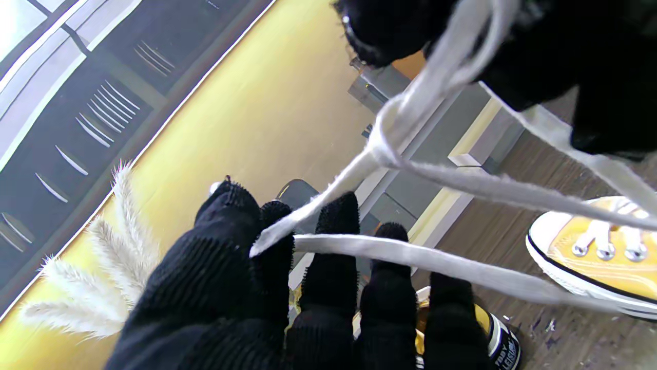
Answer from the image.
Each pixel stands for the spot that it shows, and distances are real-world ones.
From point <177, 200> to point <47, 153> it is 0.22 m.
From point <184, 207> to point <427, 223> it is 0.42 m.
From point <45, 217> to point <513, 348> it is 0.64 m.
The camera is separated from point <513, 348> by 0.21 m.
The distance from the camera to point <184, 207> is 0.47 m.
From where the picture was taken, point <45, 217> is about 0.45 m away.
